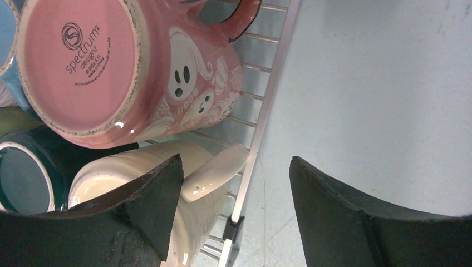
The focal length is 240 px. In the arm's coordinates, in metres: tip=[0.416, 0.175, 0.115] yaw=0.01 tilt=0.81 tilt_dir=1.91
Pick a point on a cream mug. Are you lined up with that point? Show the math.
Cream mug: pixel (209, 169)
Spot straight below the gripper: (239, 157)
Gap right in the picture ~ -0.014 m
Gap up in the picture ~ -0.004 m
Picture right, in the arm's axes = (cos(yaw), sin(yaw)) = (cos(0.01), sin(0.01)) = (1.000, 0.010)
Picture up, in the arm's axes = (-sin(yaw), cos(yaw)) = (-0.010, 1.000)
Move = gap right * picture right + gap up * picture up = -0.014 * (1.000, 0.010) + (-0.004) * (-0.010, 1.000) = (-0.014, -0.004) m
New position = tip + move = (0.416, 0.175) + (-0.014, -0.004) = (0.402, 0.171) m
Distance to move = sqrt((-0.014)**2 + (-0.004)**2) = 0.015 m
Lined up (within 0.02 m)? 0.015 < 0.02, so yes
